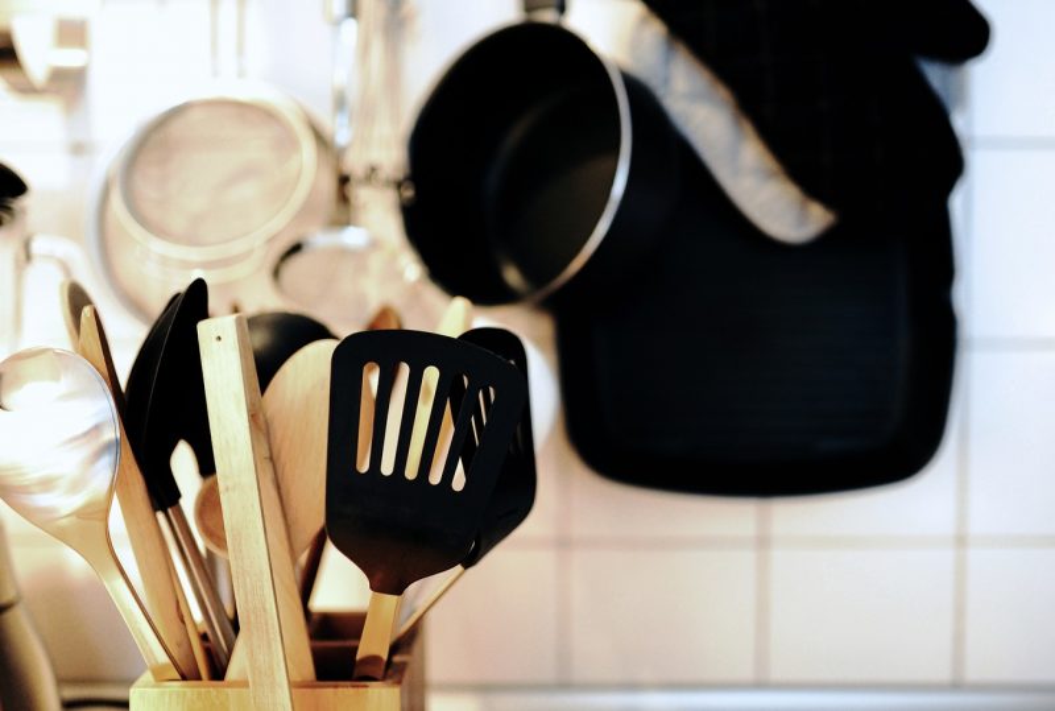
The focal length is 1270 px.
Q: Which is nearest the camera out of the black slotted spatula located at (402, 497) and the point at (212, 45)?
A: Going with the black slotted spatula located at (402, 497).
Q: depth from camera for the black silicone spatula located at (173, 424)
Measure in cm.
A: 65.6 cm from the camera.
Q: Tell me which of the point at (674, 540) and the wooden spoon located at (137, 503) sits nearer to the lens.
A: That would be the wooden spoon located at (137, 503).
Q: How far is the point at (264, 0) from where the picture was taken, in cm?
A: Estimated at 90.3 cm.
